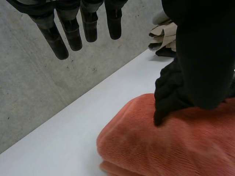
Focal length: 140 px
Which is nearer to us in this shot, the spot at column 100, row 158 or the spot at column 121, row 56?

spot at column 100, row 158

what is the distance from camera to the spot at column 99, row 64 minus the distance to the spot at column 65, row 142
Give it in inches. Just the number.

14.5

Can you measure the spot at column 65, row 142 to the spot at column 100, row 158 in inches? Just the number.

6.2

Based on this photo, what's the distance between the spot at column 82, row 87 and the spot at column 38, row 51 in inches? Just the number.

9.8

